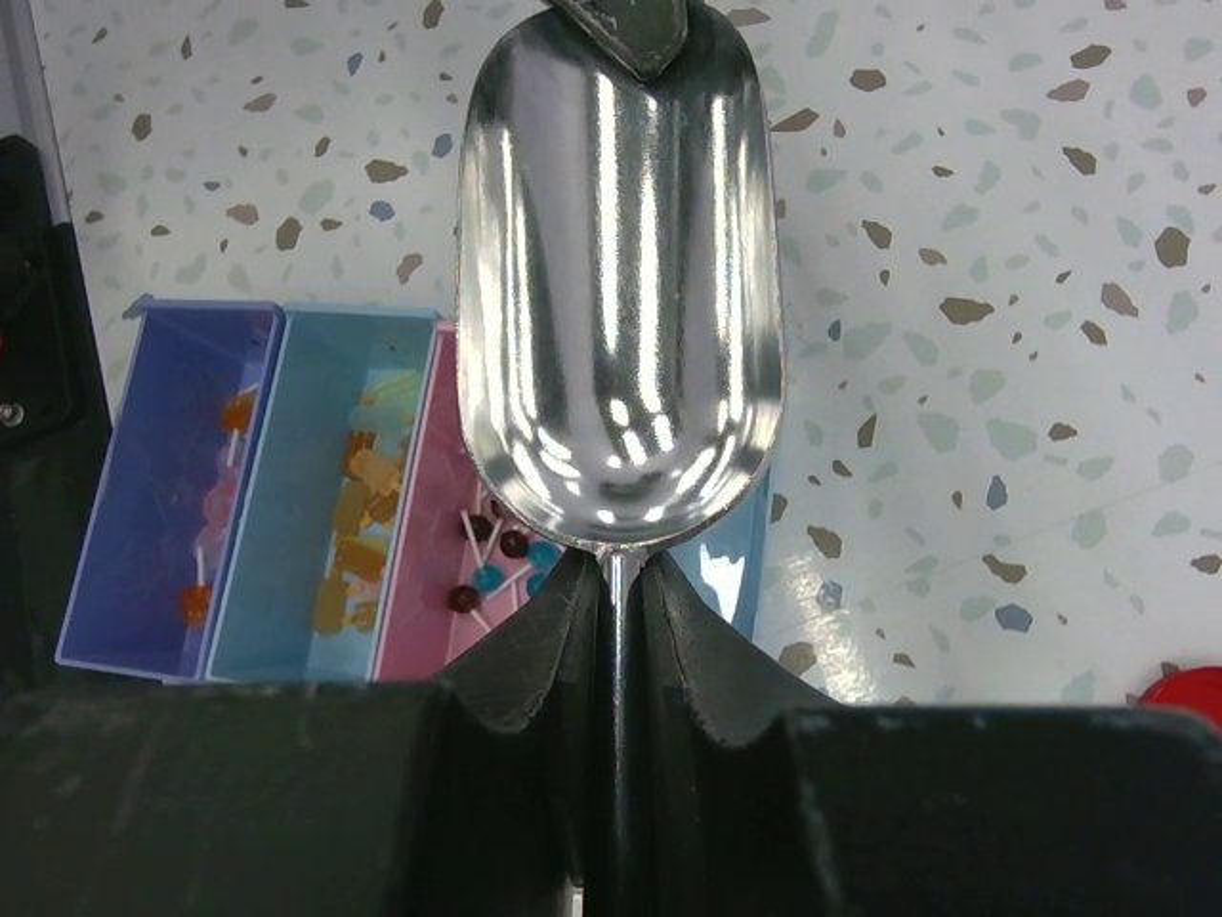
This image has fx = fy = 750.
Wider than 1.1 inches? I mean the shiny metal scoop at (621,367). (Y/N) Y
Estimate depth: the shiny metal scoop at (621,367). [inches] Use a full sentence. In camera coordinates, the shiny metal scoop at (621,367) has a depth of 5 inches.
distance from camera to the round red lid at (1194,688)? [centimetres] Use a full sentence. Measured from the camera, the round red lid at (1194,688) is 32 centimetres away.
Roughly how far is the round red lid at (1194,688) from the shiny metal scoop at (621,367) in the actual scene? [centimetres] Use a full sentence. From the round red lid at (1194,688) to the shiny metal scoop at (621,367) it is 33 centimetres.
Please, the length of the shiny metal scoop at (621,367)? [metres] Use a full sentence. Lengthwise, the shiny metal scoop at (621,367) comes in at around 0.09 metres.
